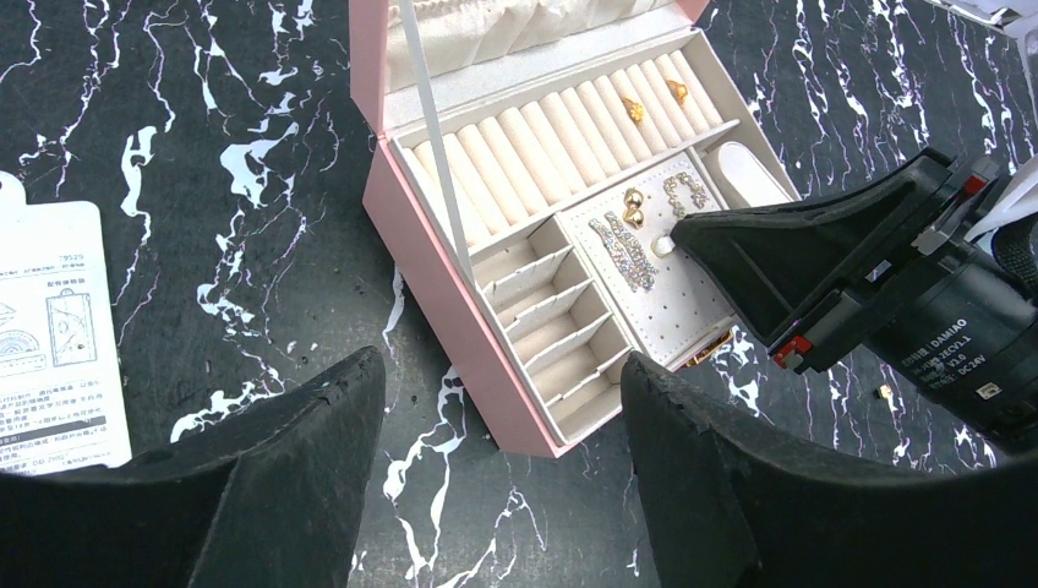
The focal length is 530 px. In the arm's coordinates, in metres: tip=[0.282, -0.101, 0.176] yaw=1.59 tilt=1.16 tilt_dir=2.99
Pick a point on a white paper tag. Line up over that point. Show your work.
White paper tag: at (55, 343)
Spot straight below the gripper: (398, 397)
Error right in the image ≈ -0.162 m
Error up in the image ≈ 0.020 m
Image right, in the arm's axes = (cos(yaw), sin(yaw)) = (cos(1.59), sin(1.59)) = (-0.019, 1.000)
Image up, in the arm's axes = (-sin(yaw), cos(yaw)) = (-1.000, -0.019)
Move = error right × image right + error up × image up = -0.162 × (-0.019, 1.000) + 0.020 × (-1.000, -0.019) = (-0.017, -0.162) m
Goal = tip + move = (0.282, -0.101) + (-0.017, -0.162) = (0.265, -0.263) m
Distance to move = √((-0.017)² + (-0.162)²) = 0.163 m
Lined up before moving (within 0.02 m)? 0.163 ≥ 0.02, so no
